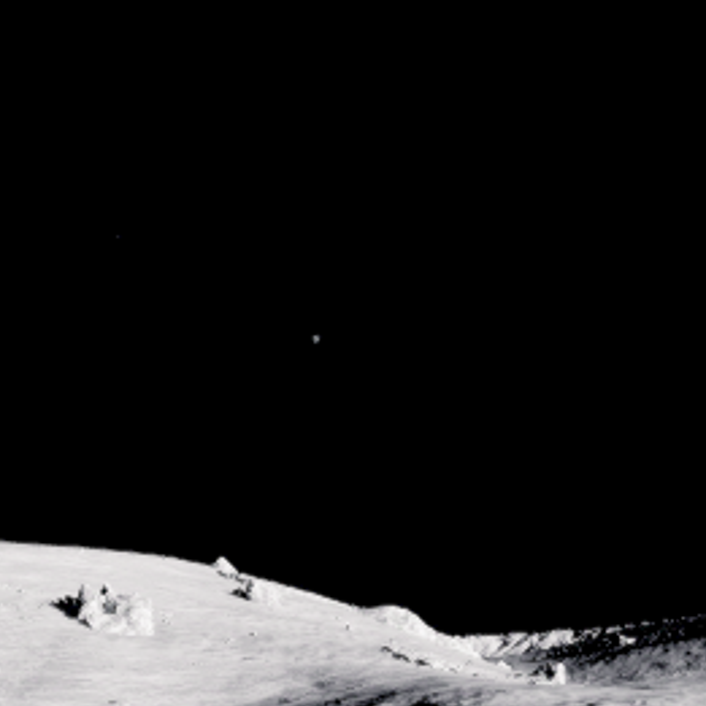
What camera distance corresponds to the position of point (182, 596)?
74897 millimetres

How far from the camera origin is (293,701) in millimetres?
38331

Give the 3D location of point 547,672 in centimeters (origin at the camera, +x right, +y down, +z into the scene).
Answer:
(1543, 2672, 7056)

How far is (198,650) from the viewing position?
5294 centimetres

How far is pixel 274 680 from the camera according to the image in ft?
149

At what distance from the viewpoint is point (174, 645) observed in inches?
2107

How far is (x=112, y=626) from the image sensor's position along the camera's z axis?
5389 cm

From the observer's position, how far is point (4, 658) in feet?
142

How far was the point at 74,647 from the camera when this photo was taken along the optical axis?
48.1 meters

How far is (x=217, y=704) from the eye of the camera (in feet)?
127
